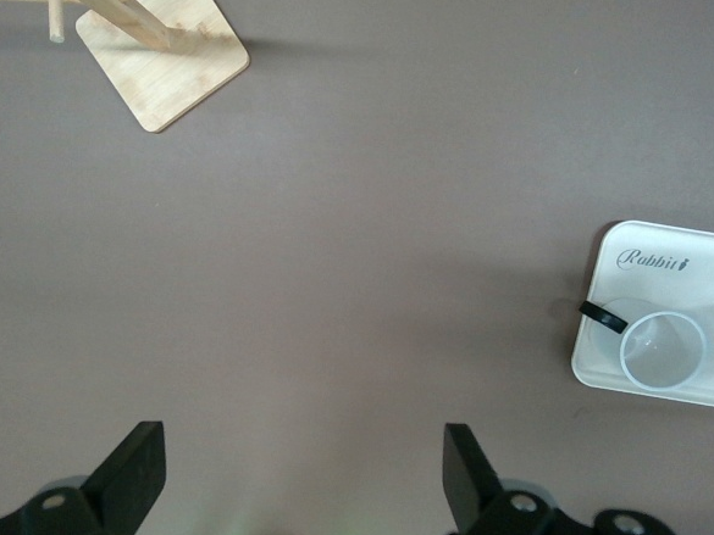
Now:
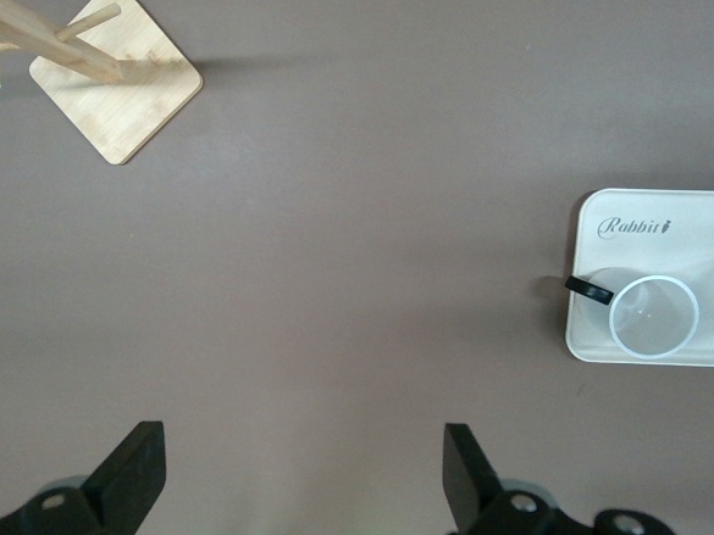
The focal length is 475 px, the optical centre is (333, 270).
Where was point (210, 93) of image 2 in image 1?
[255, 73]
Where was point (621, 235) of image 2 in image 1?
[639, 268]
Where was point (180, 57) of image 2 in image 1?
[230, 33]
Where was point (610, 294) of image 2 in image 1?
[624, 323]
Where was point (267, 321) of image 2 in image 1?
[281, 307]
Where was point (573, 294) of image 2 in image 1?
[585, 318]
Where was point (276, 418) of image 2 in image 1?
[277, 404]
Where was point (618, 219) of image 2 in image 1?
[638, 252]
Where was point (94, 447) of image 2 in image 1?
[90, 411]
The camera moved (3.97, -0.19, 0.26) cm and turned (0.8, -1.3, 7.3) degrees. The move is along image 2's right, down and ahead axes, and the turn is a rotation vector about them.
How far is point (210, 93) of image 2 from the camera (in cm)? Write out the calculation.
Match in image 1: (255, 73)
Lens distortion: small
With the camera's turn undone = (255, 73) rotated by (-0.8, 1.3, -7.3) degrees = (243, 92)
Shift in x = 243 - 210 = 33 px
Pixels from centre = 243 - 333 = -90 px
Depth = (focal length × move right - pixels from centre × move ahead) / shift = (475 × 3.97 - (-90) × 0.26) / 33 = (1885.75 - (-23.4)) / 33 = 1909.15 / 33 = 57.9 cm
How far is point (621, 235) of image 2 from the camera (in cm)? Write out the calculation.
Match in image 1: (639, 268)
Lens distortion: small
With the camera's turn undone = (639, 268) rotated by (-0.8, 1.3, -7.3) degrees = (652, 235)
Shift in x = 652 - 621 = 31 px
Pixels from centre = 652 - 333 = 319 px
Depth = (focal length × move right - pixels from centre × move ahead) / shift = (475 × 3.97 - 319 × 0.26) / 31 = (1885.75 - 82.94) / 31 = 1802.81 / 31 = 58.2 cm
